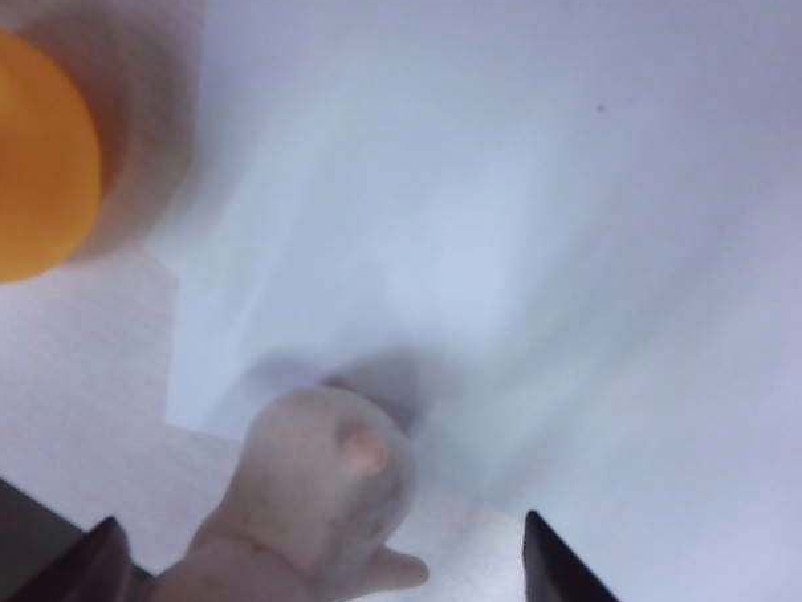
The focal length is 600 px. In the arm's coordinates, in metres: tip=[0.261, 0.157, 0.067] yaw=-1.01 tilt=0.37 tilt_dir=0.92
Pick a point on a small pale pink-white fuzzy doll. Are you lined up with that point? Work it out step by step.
Small pale pink-white fuzzy doll: at (320, 491)
Where the gripper would land: (337, 502)
Error right in the image ≈ -0.003 m
Error up in the image ≈ 0.002 m
Image right, in the arm's axes = (cos(yaw), sin(yaw)) = (cos(-1.01), sin(-1.01)) = (0.532, -0.847)
Image up, in the arm's axes = (-sin(yaw), cos(yaw)) = (0.847, 0.532)
Move = error right × image right + error up × image up = -0.003 × (0.532, -0.847) + 0.002 × (0.847, 0.532) = (0.000, 0.004) m
Target = tip + move = (0.261, 0.157) + (0.000, 0.004) = (0.261, 0.161) m
Distance to move = √(0.000² + 0.004²) = 0.004 m
Lined up (within 0.02 m)? 0.004 < 0.02, so yes
